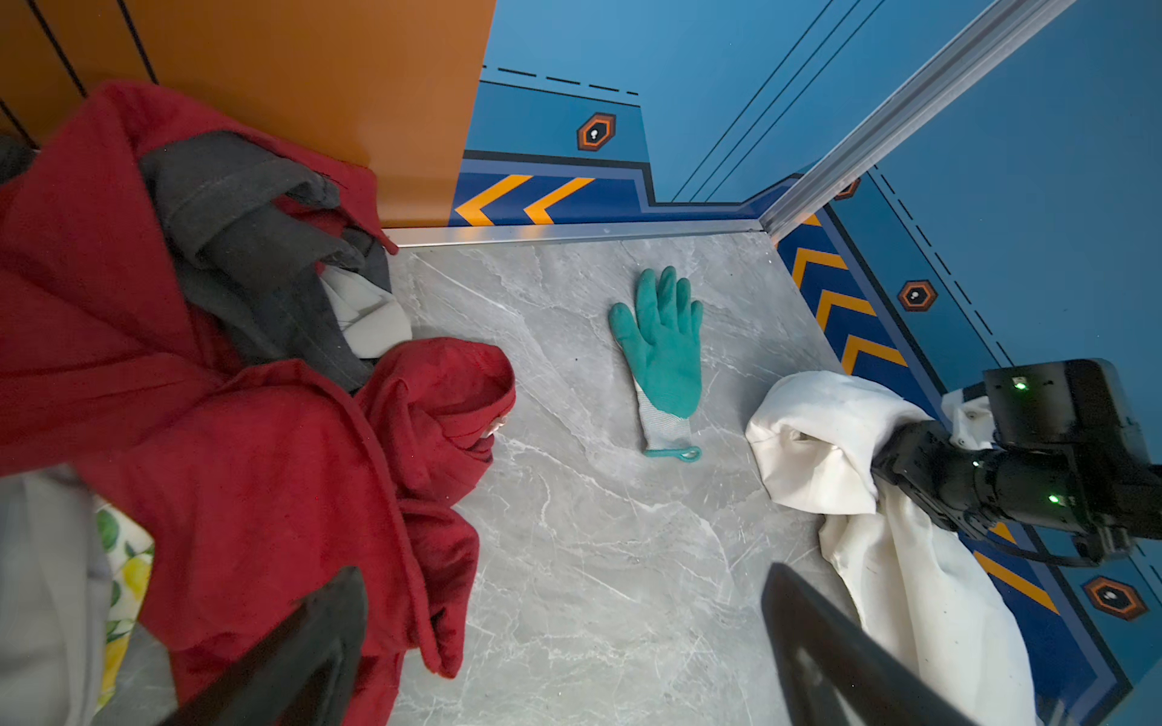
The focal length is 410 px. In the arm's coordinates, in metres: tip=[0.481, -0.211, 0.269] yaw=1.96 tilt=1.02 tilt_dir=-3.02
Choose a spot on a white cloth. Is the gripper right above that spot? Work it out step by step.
White cloth: pixel (369, 311)
Spot straight below the gripper: (448, 594)
Gap right in the picture ≈ -0.076 m
Gap up in the picture ≈ 0.180 m
Picture right, in the arm's axes = (cos(yaw), sin(yaw)) = (cos(1.96), sin(1.96)) = (-0.379, 0.925)
Picture up, in the arm's axes = (-sin(yaw), cos(yaw)) = (-0.925, -0.379)
Move = gap right × picture right + gap up × picture up = -0.076 × (-0.379, 0.925) + 0.180 × (-0.925, -0.379) = (-0.138, -0.139) m
New position = tip + move = (0.481, -0.211) + (-0.138, -0.139) = (0.343, -0.350) m
Distance to move = √((-0.138)² + (-0.139)²) = 0.196 m
Lined up (within 0.02 m)? 0.196 ≥ 0.02, so no
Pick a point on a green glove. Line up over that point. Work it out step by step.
Green glove: pixel (659, 341)
Spot straight below the gripper: (448, 594)
Gap right in the picture ≈ 0.218 m
Gap up in the picture ≈ 0.237 m
Picture right, in the arm's axes = (cos(yaw), sin(yaw)) = (cos(1.96), sin(1.96)) = (-0.379, 0.925)
Picture up, in the arm's axes = (-sin(yaw), cos(yaw)) = (-0.925, -0.379)
Move = gap right × picture right + gap up × picture up = 0.218 × (-0.379, 0.925) + 0.237 × (-0.925, -0.379) = (-0.302, 0.112) m
New position = tip + move = (0.481, -0.211) + (-0.302, 0.112) = (0.179, -0.099) m
Distance to move = √((-0.302)² + 0.112²) = 0.322 m
Lined up to begin with (within 0.02 m)? 0.322 ≥ 0.02, so no
